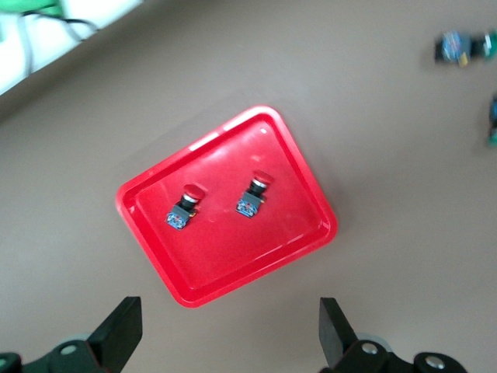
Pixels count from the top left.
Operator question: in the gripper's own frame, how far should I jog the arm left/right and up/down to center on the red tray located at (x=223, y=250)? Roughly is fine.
Aligning the claw with the red tray located at (x=223, y=250) in the end effector's frame takes 4 centimetres left and 9 centimetres down.
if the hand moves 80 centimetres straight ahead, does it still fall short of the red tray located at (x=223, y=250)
nope
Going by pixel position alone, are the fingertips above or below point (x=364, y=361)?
The fingertips appear above point (x=364, y=361) in the photo.
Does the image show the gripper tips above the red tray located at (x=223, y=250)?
Nope.
